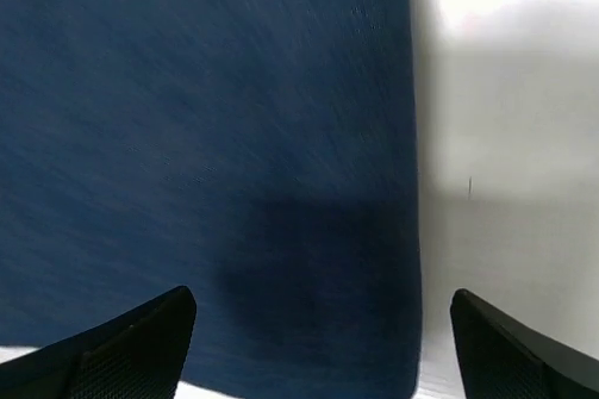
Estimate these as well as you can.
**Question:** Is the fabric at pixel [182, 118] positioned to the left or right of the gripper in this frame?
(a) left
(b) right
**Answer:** (a)

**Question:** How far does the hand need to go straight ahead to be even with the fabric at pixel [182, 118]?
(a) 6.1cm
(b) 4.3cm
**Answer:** (b)

